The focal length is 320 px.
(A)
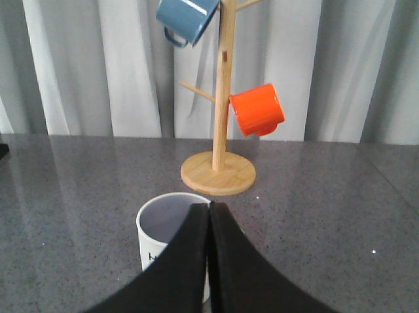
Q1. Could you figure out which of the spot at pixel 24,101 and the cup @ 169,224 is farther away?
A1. the spot at pixel 24,101

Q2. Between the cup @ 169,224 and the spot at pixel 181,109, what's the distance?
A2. 13.5 inches

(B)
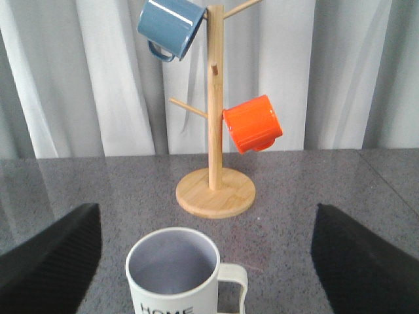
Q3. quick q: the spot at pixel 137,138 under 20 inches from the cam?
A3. no

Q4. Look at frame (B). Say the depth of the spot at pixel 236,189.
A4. 20.6 inches

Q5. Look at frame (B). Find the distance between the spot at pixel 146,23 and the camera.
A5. 15.7 inches

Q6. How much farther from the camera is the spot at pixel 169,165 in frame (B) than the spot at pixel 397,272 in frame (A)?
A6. 9.3 inches

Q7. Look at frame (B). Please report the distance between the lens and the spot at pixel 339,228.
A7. 3.8 inches

